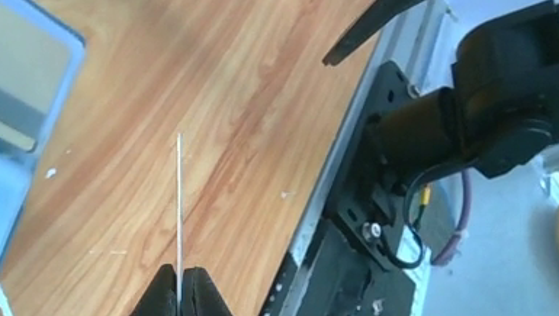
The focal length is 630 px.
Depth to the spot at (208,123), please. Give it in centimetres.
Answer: 36.8 cm
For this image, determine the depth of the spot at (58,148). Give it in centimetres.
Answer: 28.2 cm
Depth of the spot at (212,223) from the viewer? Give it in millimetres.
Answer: 342 mm
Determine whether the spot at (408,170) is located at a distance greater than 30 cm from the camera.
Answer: yes
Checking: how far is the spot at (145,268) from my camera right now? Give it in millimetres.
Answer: 297 mm
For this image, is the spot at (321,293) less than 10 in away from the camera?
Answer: no
